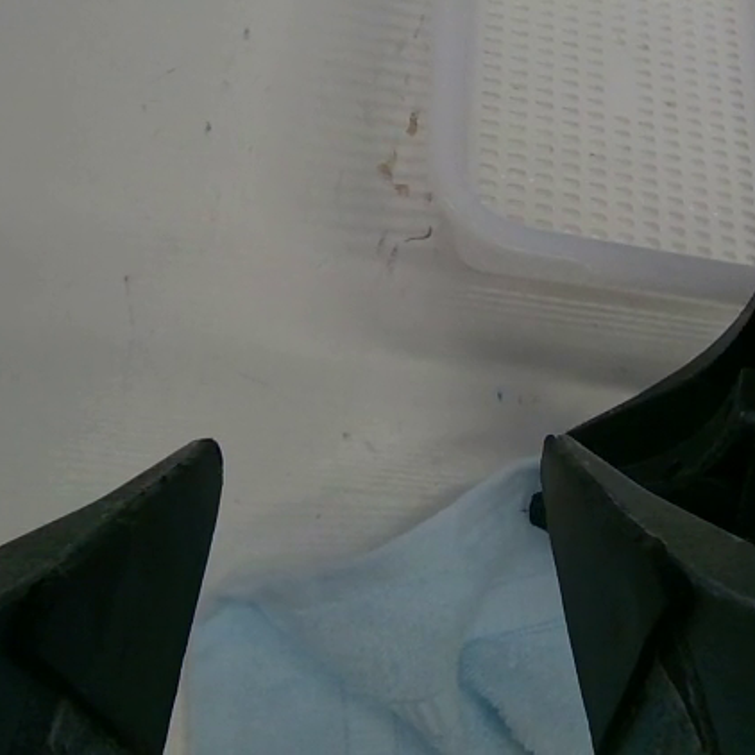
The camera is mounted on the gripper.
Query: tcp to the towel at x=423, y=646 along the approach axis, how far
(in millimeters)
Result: 14 millimeters
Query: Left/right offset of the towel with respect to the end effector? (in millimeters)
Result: 9 millimeters right
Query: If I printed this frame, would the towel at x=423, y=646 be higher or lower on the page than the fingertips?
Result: lower
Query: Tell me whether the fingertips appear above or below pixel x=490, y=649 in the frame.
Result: above
